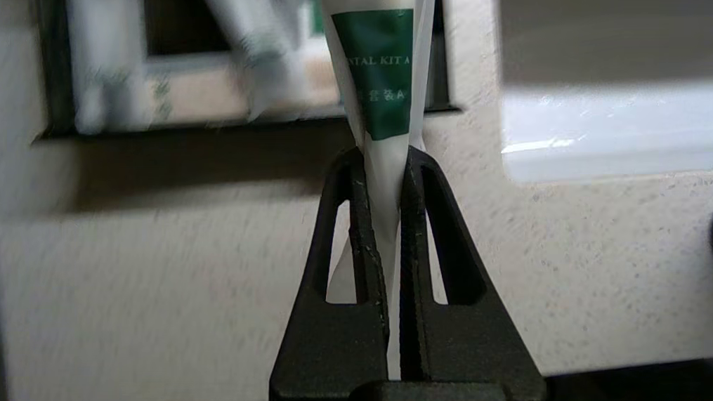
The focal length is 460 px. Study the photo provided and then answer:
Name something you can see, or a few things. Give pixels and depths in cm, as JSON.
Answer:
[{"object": "long stick-shaped packet", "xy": [379, 68], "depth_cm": 10.6}]

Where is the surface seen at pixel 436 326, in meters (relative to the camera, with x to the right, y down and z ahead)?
(0.014, 0.022, 0.080)

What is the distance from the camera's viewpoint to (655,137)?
1.145 ft

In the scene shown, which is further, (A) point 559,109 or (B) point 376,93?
(A) point 559,109

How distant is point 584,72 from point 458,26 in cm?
12.5

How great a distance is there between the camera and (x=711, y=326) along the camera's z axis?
1.046 ft

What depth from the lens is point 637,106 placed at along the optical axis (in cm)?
35.5

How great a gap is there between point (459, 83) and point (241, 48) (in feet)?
0.450

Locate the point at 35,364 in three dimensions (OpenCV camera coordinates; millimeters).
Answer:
(-194, 99, 271)

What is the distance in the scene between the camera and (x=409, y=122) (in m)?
0.116

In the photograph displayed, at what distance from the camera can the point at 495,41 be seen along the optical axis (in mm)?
291

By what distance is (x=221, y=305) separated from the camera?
28.1 centimetres

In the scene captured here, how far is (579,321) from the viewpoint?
0.308 metres

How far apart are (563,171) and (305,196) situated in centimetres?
18.3

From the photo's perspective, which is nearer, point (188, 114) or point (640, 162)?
point (188, 114)

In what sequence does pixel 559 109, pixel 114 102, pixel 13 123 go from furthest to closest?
1. pixel 559 109
2. pixel 13 123
3. pixel 114 102

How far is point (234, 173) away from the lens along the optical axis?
27.6cm

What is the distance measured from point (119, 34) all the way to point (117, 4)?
1.6 centimetres
